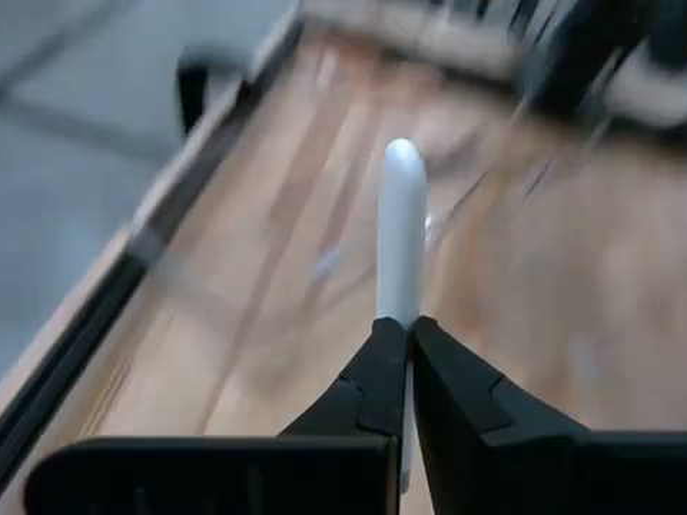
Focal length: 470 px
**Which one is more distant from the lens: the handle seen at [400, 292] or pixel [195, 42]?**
Pixel [195, 42], I'd say.

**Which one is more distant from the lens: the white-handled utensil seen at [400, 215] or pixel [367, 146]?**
Pixel [367, 146], I'd say.

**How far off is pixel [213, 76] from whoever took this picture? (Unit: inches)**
Estimated at 20.8 inches.

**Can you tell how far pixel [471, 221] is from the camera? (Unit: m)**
0.476 meters from the camera.

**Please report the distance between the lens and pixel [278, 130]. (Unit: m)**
Roughly 0.518 meters.

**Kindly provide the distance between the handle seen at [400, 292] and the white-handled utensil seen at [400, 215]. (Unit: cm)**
About 1.7 centimeters apart.

